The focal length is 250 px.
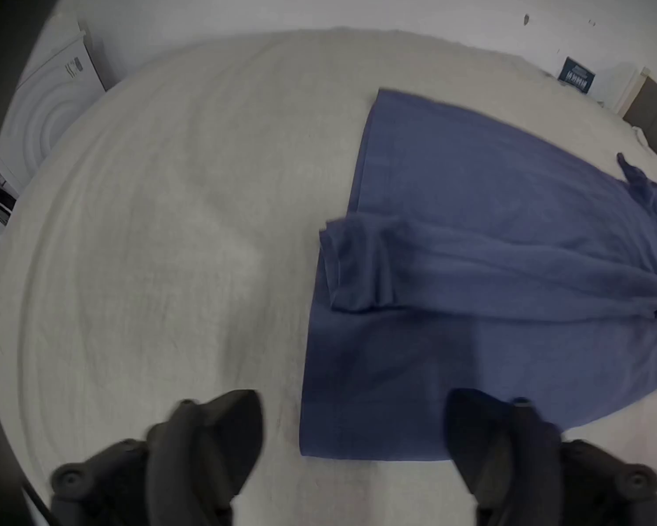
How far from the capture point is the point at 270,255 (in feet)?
0.486

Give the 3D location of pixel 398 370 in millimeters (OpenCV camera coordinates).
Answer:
(35, 55, 114)

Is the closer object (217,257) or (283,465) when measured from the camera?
(283,465)

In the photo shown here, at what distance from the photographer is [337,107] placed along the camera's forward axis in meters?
0.221

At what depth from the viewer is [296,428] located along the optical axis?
104 mm

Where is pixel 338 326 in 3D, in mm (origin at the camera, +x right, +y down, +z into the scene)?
(5, 33, 127)

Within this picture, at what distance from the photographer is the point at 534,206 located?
0.157 m

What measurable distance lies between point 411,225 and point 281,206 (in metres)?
0.085

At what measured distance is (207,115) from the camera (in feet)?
0.775

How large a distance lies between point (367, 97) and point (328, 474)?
0.317 m

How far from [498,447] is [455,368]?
65 millimetres

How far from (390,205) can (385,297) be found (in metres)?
0.065

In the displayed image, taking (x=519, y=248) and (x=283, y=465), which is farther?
(x=519, y=248)

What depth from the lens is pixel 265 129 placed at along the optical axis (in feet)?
0.686

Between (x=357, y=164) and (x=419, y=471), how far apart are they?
20.1 cm

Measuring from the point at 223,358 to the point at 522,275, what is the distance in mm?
191

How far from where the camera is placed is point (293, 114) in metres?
0.219

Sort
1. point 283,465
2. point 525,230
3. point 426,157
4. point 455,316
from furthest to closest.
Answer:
point 426,157 > point 525,230 > point 455,316 > point 283,465

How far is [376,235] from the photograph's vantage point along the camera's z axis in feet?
0.479

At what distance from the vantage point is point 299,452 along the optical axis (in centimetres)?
9.8

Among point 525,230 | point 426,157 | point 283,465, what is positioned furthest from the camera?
point 426,157

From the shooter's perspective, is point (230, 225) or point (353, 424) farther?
point (230, 225)

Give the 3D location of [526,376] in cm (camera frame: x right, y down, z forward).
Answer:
(11.5, 6.6, 10.3)
